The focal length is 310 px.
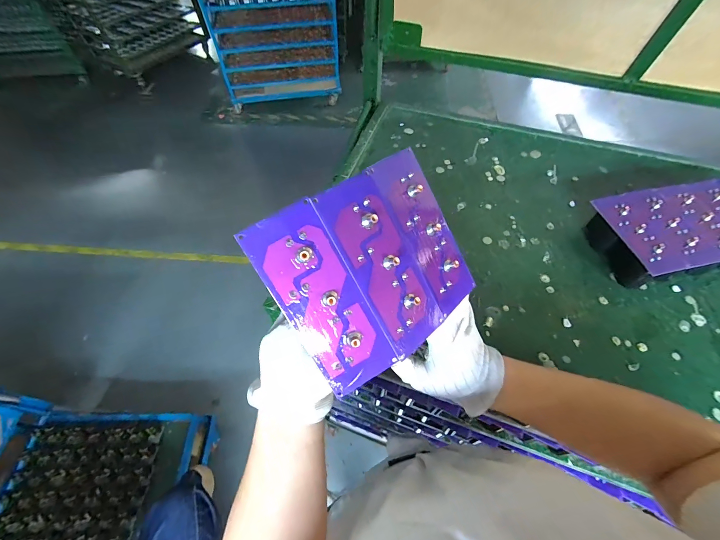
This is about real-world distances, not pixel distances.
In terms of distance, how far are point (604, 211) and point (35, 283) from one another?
2.161 metres

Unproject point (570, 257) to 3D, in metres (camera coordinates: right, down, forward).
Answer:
(0.327, -0.019, 0.488)

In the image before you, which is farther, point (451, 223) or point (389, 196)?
point (451, 223)

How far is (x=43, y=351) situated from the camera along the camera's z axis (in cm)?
141.3

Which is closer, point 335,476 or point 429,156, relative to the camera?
point 429,156

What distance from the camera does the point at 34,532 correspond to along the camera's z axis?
92.8cm

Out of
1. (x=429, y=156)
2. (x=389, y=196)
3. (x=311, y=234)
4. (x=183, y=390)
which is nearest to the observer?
(x=311, y=234)

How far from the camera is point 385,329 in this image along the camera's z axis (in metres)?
0.234

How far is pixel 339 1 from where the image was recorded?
7.345 feet

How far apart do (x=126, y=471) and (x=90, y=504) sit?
118 millimetres

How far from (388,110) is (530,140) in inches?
11.96

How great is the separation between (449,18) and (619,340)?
0.574 metres

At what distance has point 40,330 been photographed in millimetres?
1438

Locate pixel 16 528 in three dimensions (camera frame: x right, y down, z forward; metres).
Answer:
(-1.022, 0.768, 0.936)

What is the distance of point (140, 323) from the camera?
5.117 ft

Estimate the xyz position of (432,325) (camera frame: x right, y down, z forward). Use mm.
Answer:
(59, 45, 255)

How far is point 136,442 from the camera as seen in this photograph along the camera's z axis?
1063 millimetres

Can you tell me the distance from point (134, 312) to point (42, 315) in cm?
36.3

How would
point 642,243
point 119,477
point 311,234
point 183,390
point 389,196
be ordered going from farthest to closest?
point 183,390
point 119,477
point 642,243
point 389,196
point 311,234

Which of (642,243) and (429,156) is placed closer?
(642,243)

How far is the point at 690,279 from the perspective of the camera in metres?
0.472

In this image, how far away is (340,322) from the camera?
226 mm
